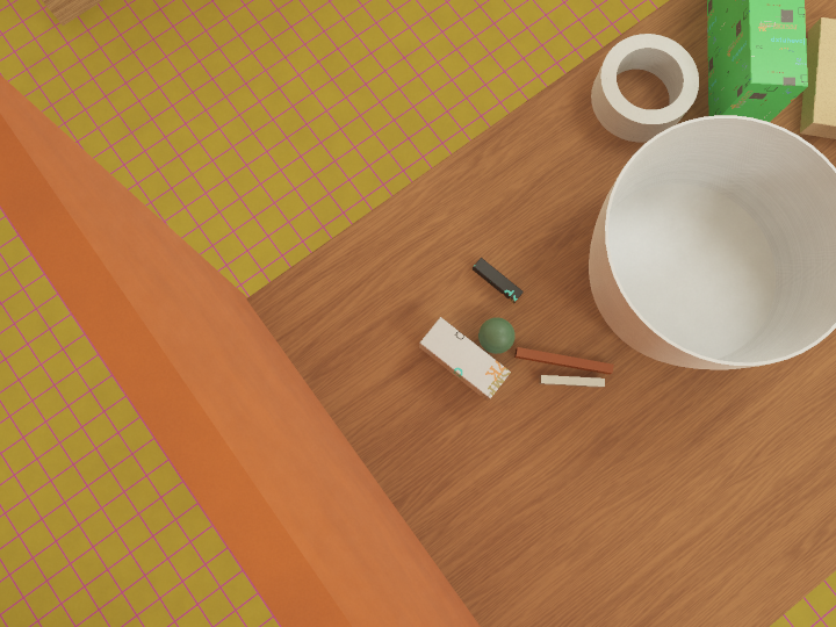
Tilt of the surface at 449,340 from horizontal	0 degrees
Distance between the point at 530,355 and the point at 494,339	50 millimeters
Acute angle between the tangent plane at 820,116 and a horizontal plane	2 degrees
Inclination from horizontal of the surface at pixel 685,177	78 degrees
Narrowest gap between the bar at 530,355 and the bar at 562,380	7 millimeters
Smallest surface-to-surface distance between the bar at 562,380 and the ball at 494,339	45 millimeters
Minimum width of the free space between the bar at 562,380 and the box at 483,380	36 millimeters
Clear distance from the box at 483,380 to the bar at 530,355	21 millimeters
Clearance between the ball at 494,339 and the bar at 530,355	7 millimeters
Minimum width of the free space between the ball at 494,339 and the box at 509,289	26 millimeters
